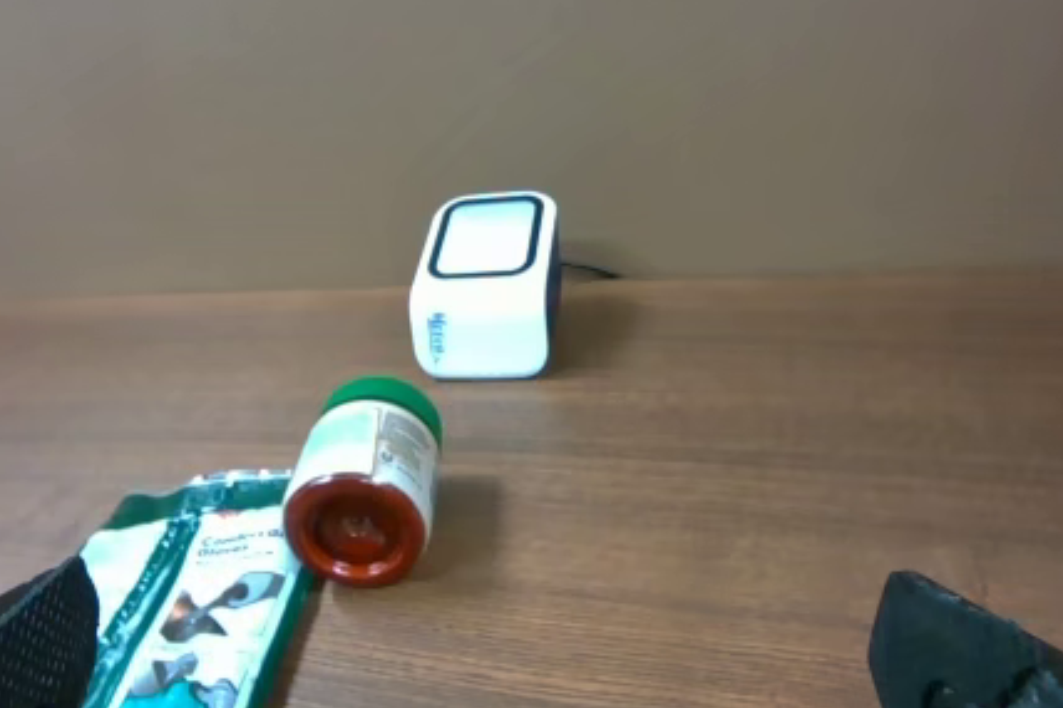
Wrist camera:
| object width the bottle seen at (x=361, y=488) | 2.4 inches |
| real distance the green packet seen at (x=202, y=580) to the bottle seen at (x=361, y=488) | 3.6 inches |
| the bottle seen at (x=361, y=488) end-to-end length | 3.9 inches |
